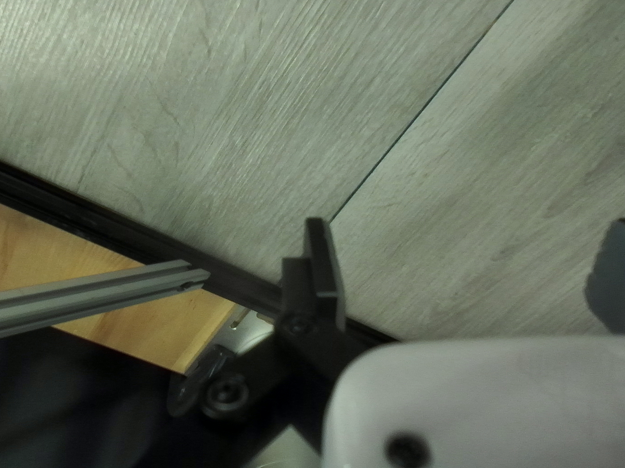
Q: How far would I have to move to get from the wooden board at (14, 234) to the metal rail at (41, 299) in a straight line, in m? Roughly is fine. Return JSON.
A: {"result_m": 0.13}
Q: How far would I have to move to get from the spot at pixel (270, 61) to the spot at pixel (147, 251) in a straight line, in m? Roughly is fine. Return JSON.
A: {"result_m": 0.17}
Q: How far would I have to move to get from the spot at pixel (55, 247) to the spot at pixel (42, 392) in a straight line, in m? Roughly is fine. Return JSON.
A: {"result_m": 0.41}
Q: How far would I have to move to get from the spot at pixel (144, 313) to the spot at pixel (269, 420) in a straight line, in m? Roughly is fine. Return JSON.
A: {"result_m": 0.34}
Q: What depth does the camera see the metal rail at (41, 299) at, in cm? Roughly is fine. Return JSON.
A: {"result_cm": 26}
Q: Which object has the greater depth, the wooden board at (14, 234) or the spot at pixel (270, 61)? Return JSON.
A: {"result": "wooden board at (14, 234)"}
